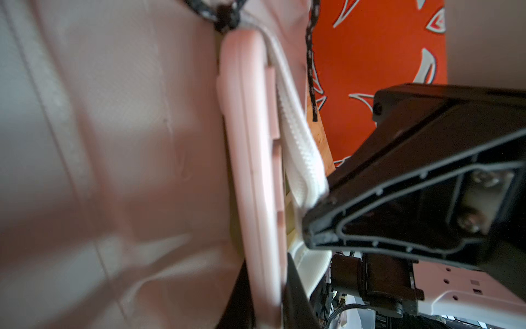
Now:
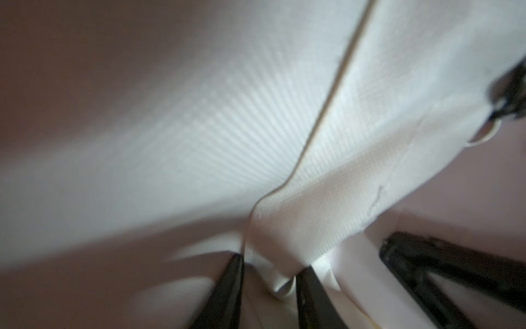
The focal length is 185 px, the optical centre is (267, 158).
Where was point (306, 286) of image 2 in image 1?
on the gripper
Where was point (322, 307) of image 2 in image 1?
on the gripper
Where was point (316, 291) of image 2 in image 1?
on the gripper
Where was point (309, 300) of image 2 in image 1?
on the gripper
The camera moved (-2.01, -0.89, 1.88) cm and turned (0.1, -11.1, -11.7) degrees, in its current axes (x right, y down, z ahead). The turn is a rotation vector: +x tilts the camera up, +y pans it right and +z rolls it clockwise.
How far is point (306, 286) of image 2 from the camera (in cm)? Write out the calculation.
Same point in image 1: it moves with the camera, so can't triangulate
Depth by eye ≈ 7.6 cm
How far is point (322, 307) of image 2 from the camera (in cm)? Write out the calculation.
Same point in image 1: it moves with the camera, so can't triangulate
Depth by eye ≈ 6.2 cm
